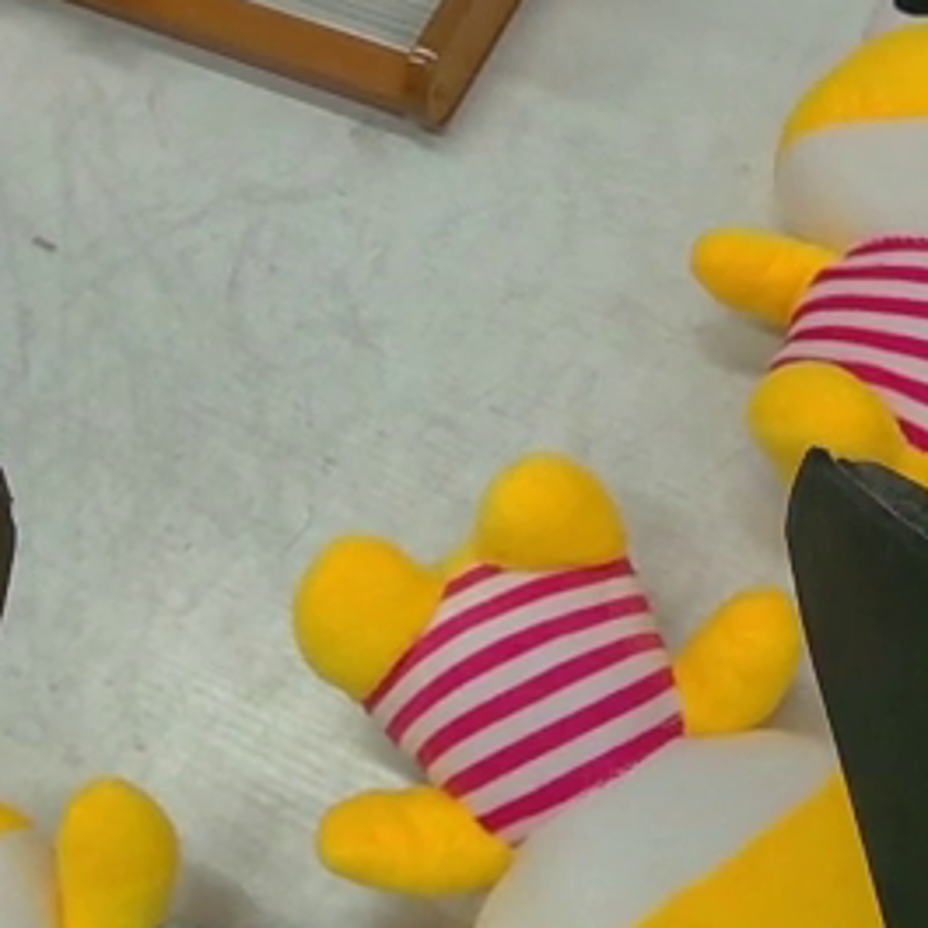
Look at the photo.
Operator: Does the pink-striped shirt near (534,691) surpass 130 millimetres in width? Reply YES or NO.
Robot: NO
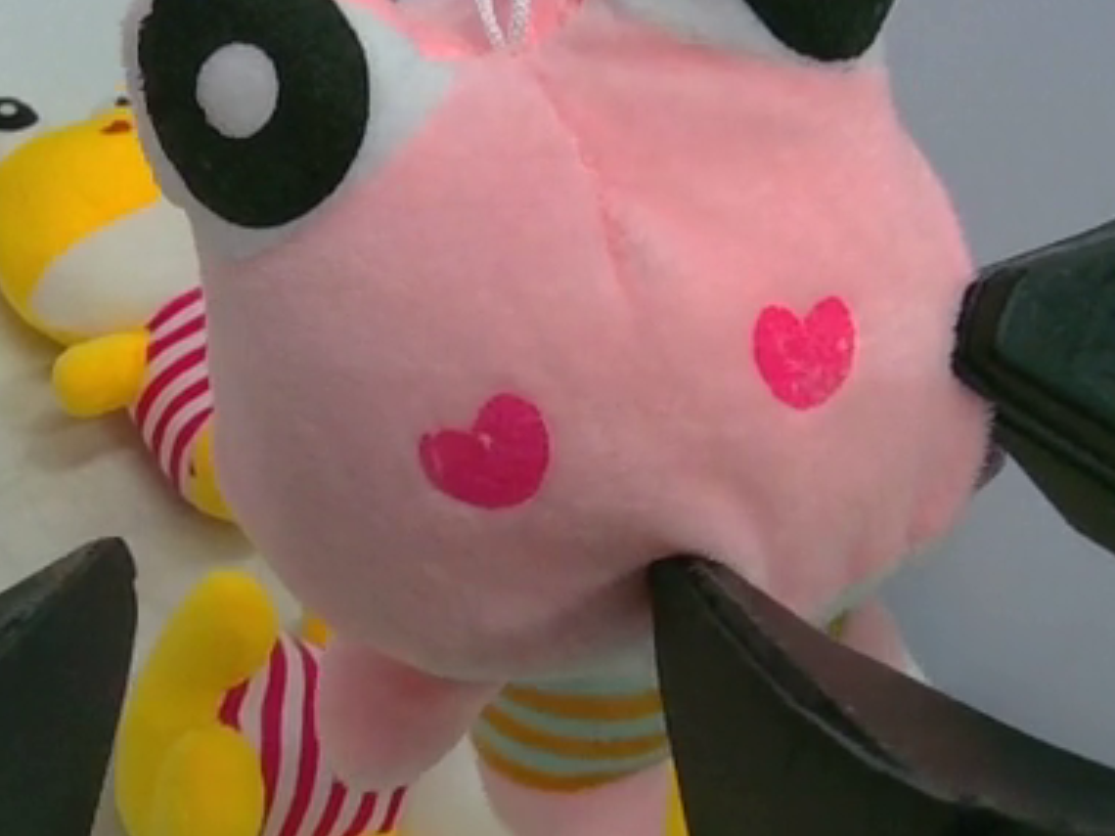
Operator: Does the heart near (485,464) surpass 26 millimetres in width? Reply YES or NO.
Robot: NO
